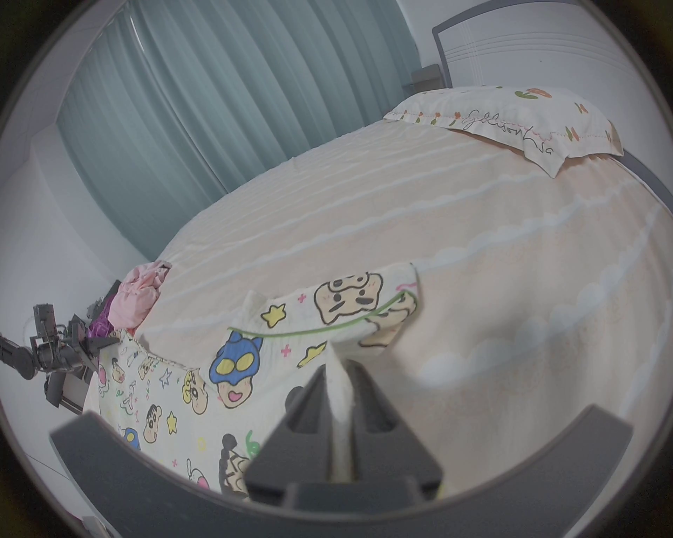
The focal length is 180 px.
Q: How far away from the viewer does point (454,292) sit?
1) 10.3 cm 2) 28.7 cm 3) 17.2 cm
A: 1)
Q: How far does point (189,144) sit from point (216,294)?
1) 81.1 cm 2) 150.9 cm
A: 2)
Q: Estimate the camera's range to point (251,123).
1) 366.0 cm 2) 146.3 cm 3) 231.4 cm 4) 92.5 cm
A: 4)
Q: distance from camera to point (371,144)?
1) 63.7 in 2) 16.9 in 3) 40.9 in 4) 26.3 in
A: 2)
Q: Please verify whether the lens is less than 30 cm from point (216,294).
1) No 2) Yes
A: 2)
